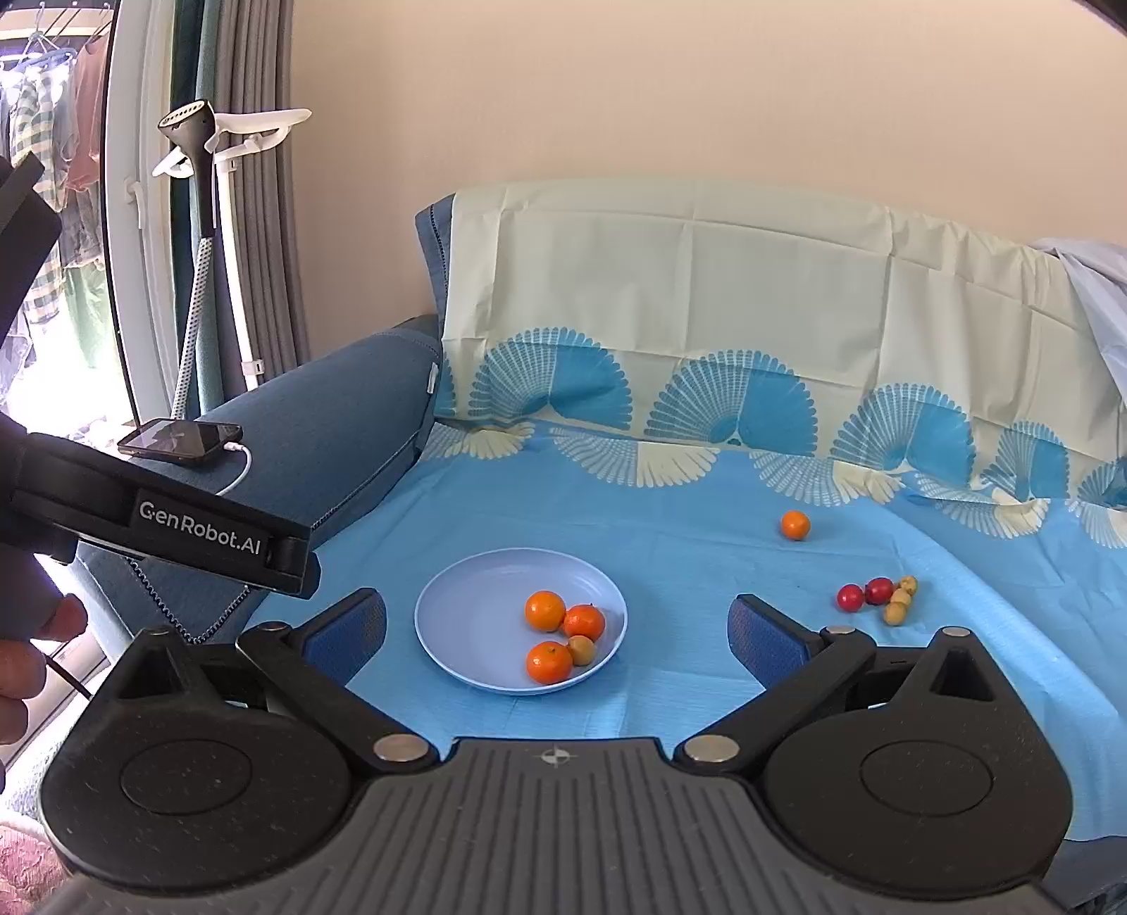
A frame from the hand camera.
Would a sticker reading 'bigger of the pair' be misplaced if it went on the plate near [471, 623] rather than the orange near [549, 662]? No.
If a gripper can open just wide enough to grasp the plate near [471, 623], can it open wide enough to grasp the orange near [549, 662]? Yes.
